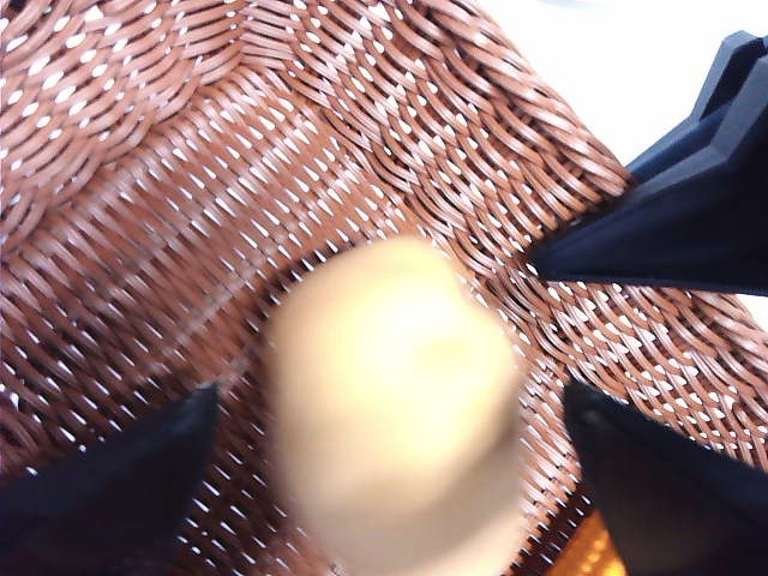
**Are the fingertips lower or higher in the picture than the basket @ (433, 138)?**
lower

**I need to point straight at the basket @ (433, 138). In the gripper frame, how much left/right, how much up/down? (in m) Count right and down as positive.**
(0.015, -0.053)

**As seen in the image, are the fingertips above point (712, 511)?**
yes

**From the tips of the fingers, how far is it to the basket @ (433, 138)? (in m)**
0.107

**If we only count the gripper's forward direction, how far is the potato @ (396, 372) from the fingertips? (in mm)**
21

